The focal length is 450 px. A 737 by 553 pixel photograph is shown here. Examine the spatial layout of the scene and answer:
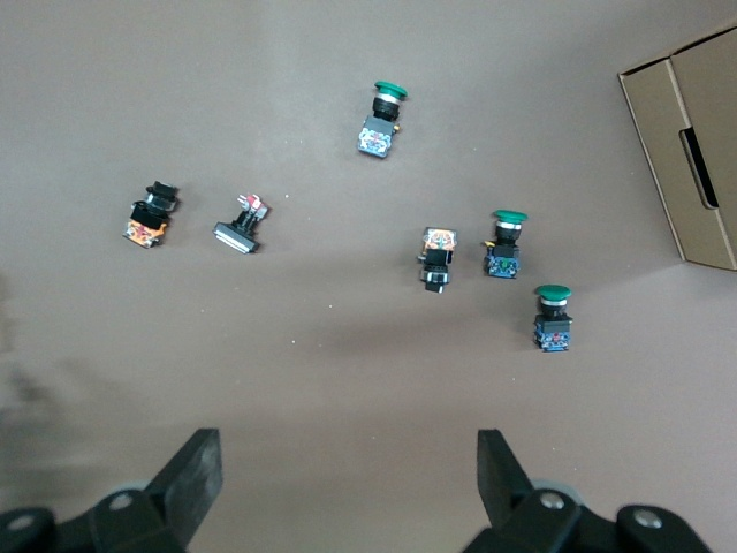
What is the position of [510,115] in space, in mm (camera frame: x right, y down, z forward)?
(162, -189, 517)

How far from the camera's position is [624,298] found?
0.559 m

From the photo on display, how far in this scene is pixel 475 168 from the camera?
52.9 centimetres

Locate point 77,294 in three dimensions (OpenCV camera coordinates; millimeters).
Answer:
(-374, 20, 562)

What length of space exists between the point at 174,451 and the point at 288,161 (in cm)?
41.8

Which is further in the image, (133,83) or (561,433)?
(561,433)

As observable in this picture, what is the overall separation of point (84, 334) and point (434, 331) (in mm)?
452

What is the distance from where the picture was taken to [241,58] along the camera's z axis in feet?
1.662

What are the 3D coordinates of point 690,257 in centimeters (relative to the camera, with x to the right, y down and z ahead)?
(38.5, -2.5, 53.3)

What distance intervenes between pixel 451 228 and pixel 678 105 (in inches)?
10.16

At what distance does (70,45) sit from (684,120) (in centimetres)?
66.9

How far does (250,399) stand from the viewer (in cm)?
58.8

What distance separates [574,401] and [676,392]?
0.446ft

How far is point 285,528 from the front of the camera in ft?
2.056

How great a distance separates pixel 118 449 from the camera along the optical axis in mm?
604

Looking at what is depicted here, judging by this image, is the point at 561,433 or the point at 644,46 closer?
the point at 644,46

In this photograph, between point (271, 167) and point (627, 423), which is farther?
point (627, 423)

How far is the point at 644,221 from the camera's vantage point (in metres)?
0.541

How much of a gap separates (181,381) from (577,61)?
24.59 inches

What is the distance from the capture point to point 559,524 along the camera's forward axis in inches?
3.74

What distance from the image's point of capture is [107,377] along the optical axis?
583 mm
